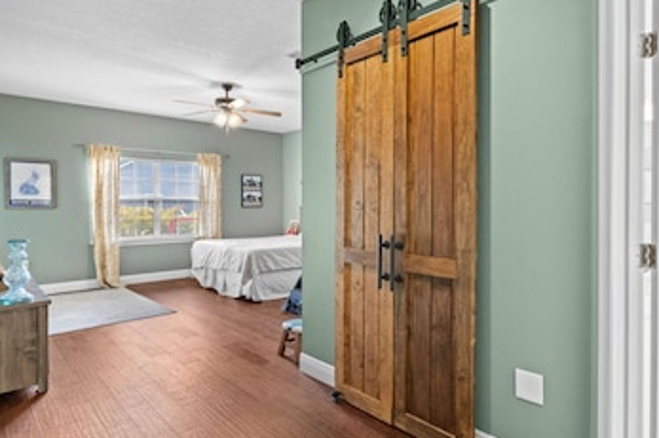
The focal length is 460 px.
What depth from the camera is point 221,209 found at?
796 centimetres

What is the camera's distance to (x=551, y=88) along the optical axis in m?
1.77

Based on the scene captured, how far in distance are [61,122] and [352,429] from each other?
619cm

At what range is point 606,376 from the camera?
1.56m

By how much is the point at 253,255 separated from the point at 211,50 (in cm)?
256

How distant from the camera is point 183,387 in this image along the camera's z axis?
317cm

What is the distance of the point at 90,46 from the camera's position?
14.1ft

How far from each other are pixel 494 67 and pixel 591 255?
0.92 m

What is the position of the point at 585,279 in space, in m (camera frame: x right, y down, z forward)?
(1.02, 0.24, 1.69)

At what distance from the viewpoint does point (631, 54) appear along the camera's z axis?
149cm

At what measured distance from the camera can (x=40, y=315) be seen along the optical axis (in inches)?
125

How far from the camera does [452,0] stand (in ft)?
7.04

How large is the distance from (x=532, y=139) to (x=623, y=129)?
0.39m

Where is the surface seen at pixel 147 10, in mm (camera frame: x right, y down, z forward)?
(-1297, -1535, 3465)

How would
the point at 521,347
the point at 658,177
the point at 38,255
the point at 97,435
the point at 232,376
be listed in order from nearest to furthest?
the point at 658,177, the point at 521,347, the point at 97,435, the point at 232,376, the point at 38,255

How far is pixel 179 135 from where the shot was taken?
302 inches

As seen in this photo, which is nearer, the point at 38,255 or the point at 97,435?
the point at 97,435

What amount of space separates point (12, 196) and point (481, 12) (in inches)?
258

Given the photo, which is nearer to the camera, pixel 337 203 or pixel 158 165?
pixel 337 203

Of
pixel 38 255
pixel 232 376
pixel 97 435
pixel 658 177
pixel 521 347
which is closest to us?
pixel 658 177

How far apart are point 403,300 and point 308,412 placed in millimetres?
911

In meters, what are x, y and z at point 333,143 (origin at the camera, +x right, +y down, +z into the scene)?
(0.05, -0.50, 2.99)
